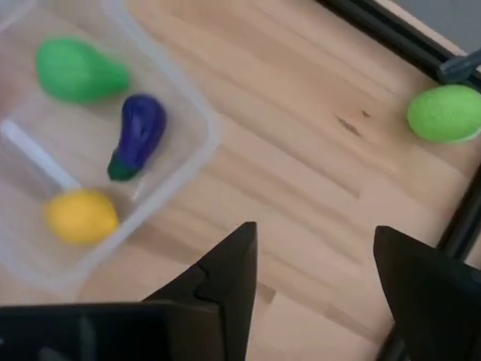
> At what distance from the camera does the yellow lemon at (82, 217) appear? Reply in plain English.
The camera sees the yellow lemon at (82, 217) at a depth of 24 centimetres.
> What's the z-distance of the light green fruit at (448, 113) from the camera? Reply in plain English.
Looking through the camera, the light green fruit at (448, 113) is about 28 centimetres away.
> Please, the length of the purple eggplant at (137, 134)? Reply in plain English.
In real life, the purple eggplant at (137, 134) is about 7 centimetres long.
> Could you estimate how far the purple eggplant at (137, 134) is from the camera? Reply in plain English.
The purple eggplant at (137, 134) lies at roughly 25 centimetres from the camera.
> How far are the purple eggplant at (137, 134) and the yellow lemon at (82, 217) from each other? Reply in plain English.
The actual distance between the purple eggplant at (137, 134) and the yellow lemon at (82, 217) is close to 7 centimetres.
